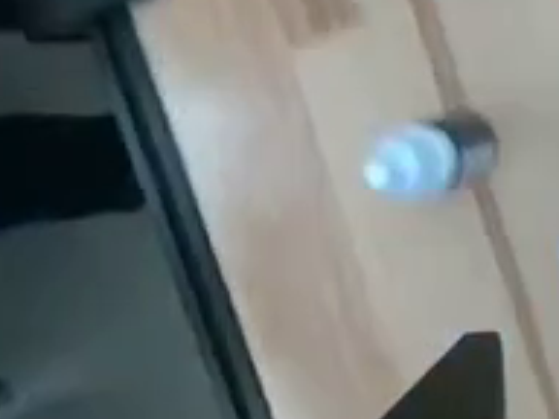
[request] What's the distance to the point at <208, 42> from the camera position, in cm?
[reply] About 30.5 cm.
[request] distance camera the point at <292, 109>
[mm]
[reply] About 291 mm.
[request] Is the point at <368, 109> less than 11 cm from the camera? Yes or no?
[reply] No.
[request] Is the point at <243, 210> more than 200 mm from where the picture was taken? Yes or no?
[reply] Yes.
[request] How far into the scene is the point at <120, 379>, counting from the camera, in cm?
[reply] About 169.0 cm.
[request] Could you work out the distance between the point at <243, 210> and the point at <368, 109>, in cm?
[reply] About 5.9 cm.
